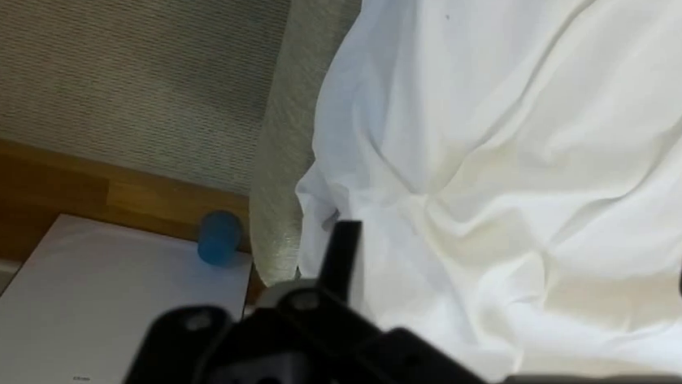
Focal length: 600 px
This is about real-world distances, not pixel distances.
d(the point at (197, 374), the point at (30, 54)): 1.070 metres
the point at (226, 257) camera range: 1.120 metres
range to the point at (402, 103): 0.343 metres
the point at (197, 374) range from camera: 0.097 metres
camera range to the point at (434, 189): 0.349 metres
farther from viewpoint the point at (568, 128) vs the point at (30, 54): The point at (30, 54)
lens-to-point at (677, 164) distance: 0.348 metres
